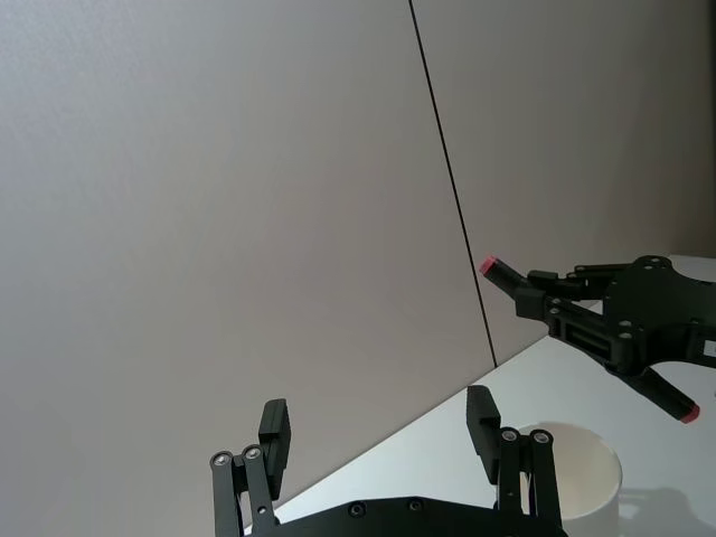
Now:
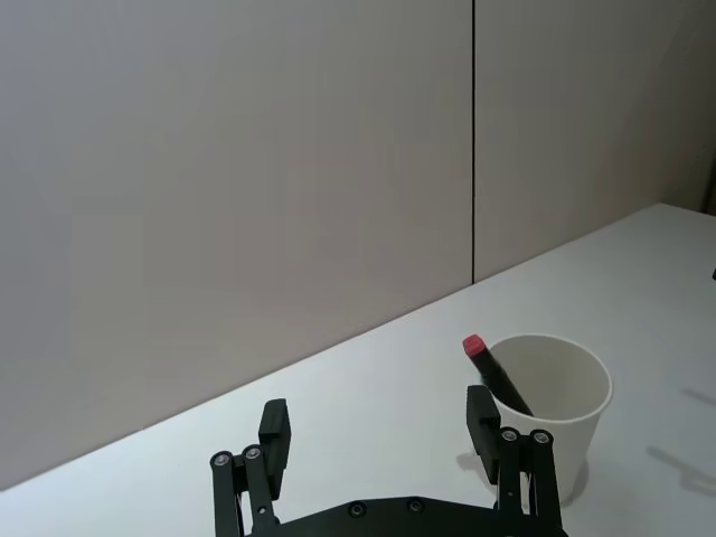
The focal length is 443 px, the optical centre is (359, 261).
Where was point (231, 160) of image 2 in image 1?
[242, 293]
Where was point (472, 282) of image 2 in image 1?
[495, 365]
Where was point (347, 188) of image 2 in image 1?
[353, 298]
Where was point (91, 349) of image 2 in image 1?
[130, 490]
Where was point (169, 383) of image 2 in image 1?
[206, 514]
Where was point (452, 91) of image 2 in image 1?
[436, 194]
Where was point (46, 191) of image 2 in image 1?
[84, 349]
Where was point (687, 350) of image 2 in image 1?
out of view
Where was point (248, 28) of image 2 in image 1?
[244, 181]
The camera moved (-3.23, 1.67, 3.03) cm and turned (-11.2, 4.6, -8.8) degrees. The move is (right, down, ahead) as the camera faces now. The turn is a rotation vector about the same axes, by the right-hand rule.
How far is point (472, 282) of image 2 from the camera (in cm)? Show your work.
In image 1: (495, 365)
Lens distortion: small
With the camera's turn undone = (495, 365) rotated by (11.2, -4.6, 8.8) degrees = (444, 292)
Parallax in x = 444 - 472 = -28 px
Pixels from centre = 444 - 359 = 85 px
Depth = (focal length × move right - pixels from centre × move ahead) / parallax = (443 × (-3.23) - 85 × 3.03) / (-28) = (-1430.89 - 257.55) / (-28) = -1688.44 / (-28) = 60.3 cm
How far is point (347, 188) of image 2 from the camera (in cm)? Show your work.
In image 1: (353, 298)
Lens distortion: small
With the camera's turn undone = (353, 298) rotated by (11.2, -4.6, 8.8) degrees = (318, 207)
Parallax in x = 318 - 347 = -29 px
Pixels from centre = 318 - 359 = -41 px
Depth = (focal length × move right - pixels from centre × move ahead) / parallax = (443 × (-3.23) - (-41) × 3.03) / (-29) = (-1430.89 - (-124.23)) / (-29) = -1306.66 / (-29) = 45.1 cm
